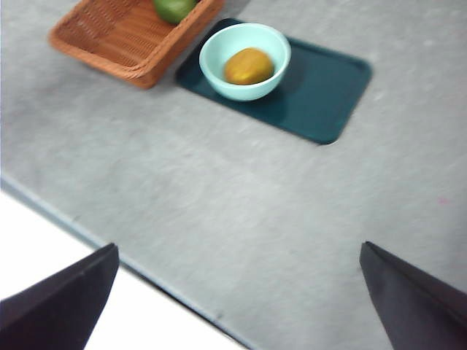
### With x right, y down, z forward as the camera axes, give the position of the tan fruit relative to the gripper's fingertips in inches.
0.5, -7.0, 13.0

